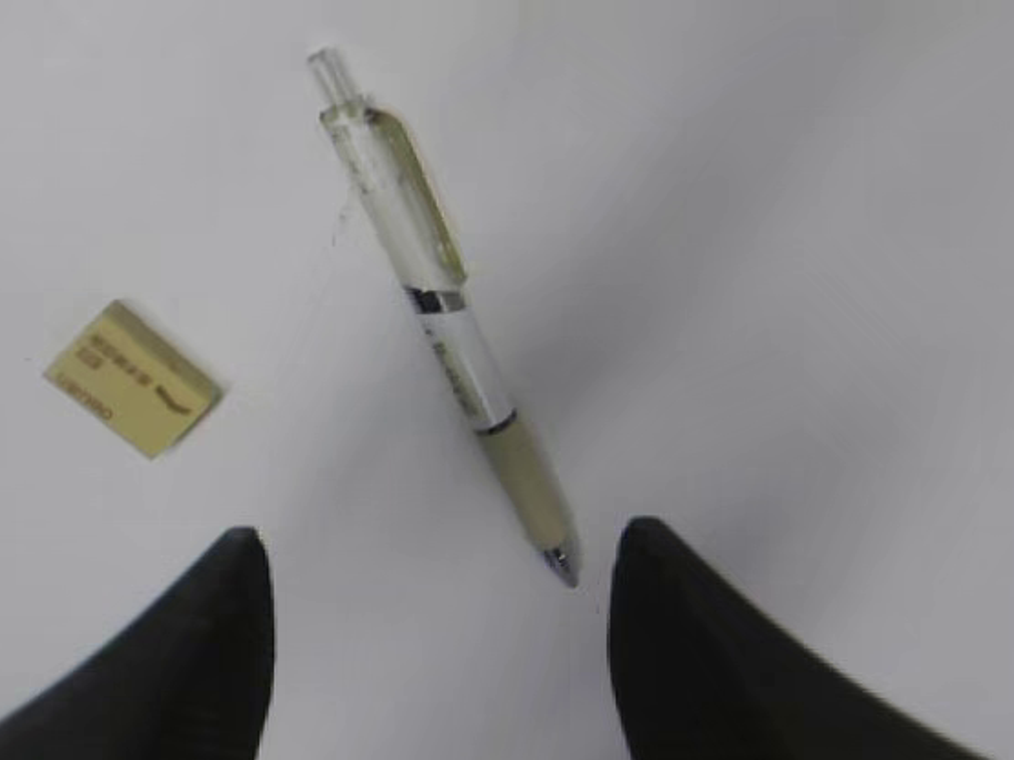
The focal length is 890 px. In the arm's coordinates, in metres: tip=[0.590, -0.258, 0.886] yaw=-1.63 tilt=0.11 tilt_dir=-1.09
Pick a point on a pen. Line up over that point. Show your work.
Pen: pixel (373, 145)
Going straight down, the gripper lands at: (399, 353)
Offset right in the image ≈ -0.005 m
Offset up in the image ≈ 0.050 m
Image right, in the arm's axes = (cos(yaw), sin(yaw)) = (cos(-1.63), sin(-1.63)) = (-0.059, -0.998)
Image up, in the arm's axes = (-sin(yaw), cos(yaw)) = (0.998, -0.059)
Move = offset right × image right + offset up × image up = -0.005 × (-0.059, -0.998) + 0.050 × (0.998, -0.059) = (0.050, 0.002) m
Target = tip + move = (0.590, -0.258) + (0.050, 0.002) = (0.640, -0.256) m
Length of the move = √(0.050² + 0.002²) = 0.050 m
Lined up already (within 0.02 m)? 0.050 ≥ 0.02, so no
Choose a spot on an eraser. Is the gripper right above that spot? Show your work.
Eraser: pixel (117, 369)
Going straight down, the gripper lands at: (399, 353)
Offset right in the image ≈ -0.064 m
Offset up in the image ≈ 0.000 m
Image right, in the arm's axes = (cos(yaw), sin(yaw)) = (cos(-1.63), sin(-1.63)) = (-0.059, -0.998)
Image up, in the arm's axes = (-sin(yaw), cos(yaw)) = (0.998, -0.059)
Move = offset right × image right + offset up × image up = -0.064 × (-0.059, -0.998) + 0.000 × (0.998, -0.059) = (0.004, 0.064) m
Target = tip + move = (0.590, -0.258) + (0.004, 0.064) = (0.594, -0.194) m
Length of the move = √(0.004² + 0.064²) = 0.064 m
Lined up (within 0.02 m)? 0.064 ≥ 0.02, so no
